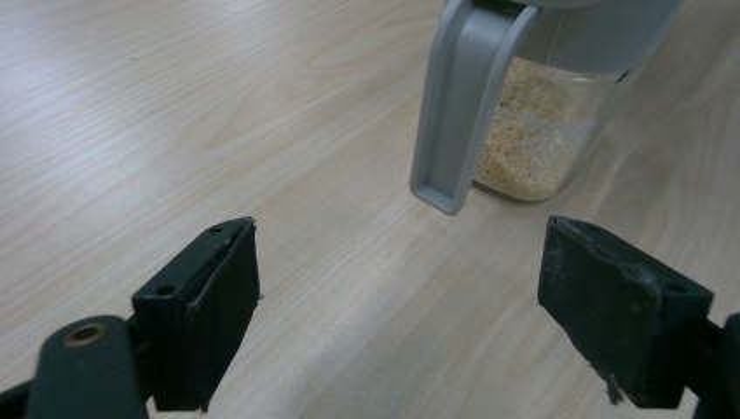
Input: Tell me how far into the scene the jar at (x=545, y=130) sits, measured from the camera. In inches, please.
Output: 5.5
Input: Camera-to-surface at (x=313, y=369) range? In inches, please.
Output: 5.1
Input: Quick one: depth of the surface at (x=616, y=171)? In inches, please.
Output: 7.2
Input: Determine whether the surface at (x=75, y=377) is positioned at a distance of less than 1 in from the camera. Return a boolean.
Output: False
Input: I want to know how far the surface at (x=442, y=323) is from the camera. In inches, please.
Output: 5.5
Input: What's the as-the-crow-flies distance from the jar at (x=545, y=130) to the surface at (x=75, y=377)? In inches, please.
Output: 5.8
